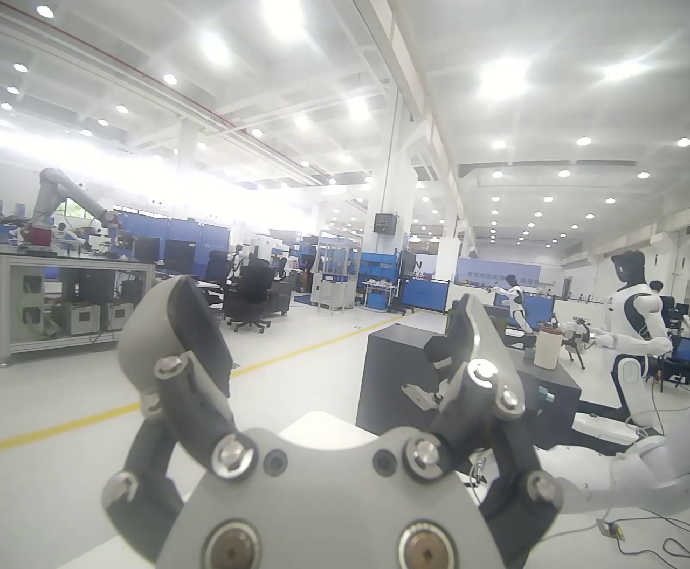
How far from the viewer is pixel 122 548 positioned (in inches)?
15.42

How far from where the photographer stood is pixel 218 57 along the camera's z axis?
4942 millimetres

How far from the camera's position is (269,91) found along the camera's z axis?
5.743 metres

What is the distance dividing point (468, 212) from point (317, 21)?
601.7 centimetres

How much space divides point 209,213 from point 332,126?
4095mm

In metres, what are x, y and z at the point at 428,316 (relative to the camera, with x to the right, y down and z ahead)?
(2.431, 0.840, 6.712)

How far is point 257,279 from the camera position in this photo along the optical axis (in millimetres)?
4266

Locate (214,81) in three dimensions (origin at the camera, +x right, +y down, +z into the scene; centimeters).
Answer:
(-271.3, -452.3, 549.6)

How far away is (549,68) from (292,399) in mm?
6848

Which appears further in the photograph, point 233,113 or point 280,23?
point 233,113

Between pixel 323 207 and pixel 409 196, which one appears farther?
pixel 323 207

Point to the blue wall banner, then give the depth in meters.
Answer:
[495, 274], 6.557 meters

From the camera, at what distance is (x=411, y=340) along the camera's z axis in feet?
3.697

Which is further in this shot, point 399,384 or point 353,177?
point 353,177

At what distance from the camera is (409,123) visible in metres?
6.295

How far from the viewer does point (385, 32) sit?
396.0cm

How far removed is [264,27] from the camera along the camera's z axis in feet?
14.269

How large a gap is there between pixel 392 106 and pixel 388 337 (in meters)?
6.581
